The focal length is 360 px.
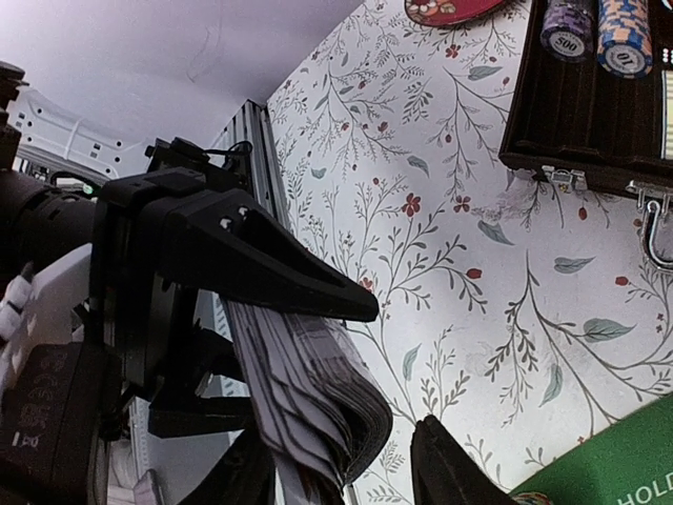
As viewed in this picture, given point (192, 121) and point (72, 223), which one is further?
point (192, 121)

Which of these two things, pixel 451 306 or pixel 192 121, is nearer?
pixel 451 306

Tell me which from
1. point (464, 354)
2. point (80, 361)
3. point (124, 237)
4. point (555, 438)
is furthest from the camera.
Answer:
point (464, 354)

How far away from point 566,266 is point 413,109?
7.91 inches

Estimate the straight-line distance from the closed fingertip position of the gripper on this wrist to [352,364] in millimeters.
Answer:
21

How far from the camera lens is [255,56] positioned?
536 mm

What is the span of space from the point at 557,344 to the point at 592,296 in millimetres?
35

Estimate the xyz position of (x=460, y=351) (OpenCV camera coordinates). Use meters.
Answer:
(0.081, 0.068, 0.224)

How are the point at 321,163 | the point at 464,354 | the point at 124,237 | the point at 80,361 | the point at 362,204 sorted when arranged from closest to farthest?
the point at 80,361 < the point at 124,237 < the point at 464,354 < the point at 362,204 < the point at 321,163

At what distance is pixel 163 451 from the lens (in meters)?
0.492

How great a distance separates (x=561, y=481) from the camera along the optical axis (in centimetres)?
14.9

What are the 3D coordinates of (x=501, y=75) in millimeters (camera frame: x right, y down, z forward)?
(136, -146, 254)

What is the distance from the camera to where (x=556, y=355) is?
179mm

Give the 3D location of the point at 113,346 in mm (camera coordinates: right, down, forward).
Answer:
(-81, 35, 109)

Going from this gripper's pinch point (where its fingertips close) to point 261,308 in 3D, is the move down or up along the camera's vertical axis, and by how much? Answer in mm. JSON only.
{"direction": "up", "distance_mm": 33}

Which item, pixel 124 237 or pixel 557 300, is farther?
pixel 557 300

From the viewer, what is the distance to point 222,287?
0.106 m

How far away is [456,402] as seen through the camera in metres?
0.214

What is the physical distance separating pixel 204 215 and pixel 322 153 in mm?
303

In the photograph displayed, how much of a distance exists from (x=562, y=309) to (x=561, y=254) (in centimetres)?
3.5

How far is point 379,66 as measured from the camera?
36.8 centimetres

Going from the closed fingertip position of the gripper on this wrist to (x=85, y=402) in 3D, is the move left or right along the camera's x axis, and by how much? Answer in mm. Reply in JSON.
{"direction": "left", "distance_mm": 55}

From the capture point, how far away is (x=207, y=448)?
0.397 m

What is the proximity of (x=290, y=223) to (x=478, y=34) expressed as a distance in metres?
0.281

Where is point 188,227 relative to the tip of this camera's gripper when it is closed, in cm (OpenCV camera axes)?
(-4.5, -5.9, 0.4)

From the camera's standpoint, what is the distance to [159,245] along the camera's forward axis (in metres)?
0.098

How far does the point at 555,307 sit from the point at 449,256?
0.284 feet
